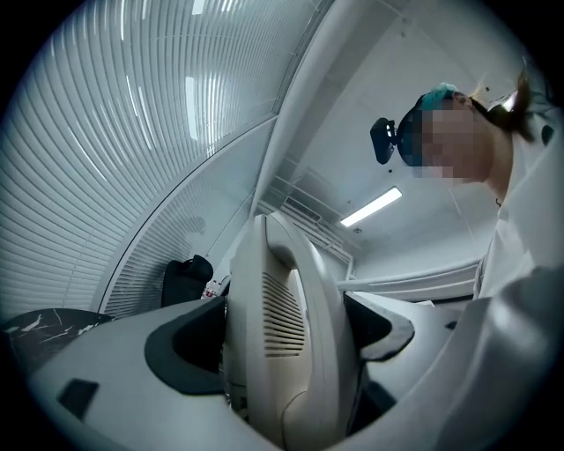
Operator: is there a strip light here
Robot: yes
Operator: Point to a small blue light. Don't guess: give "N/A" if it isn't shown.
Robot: N/A
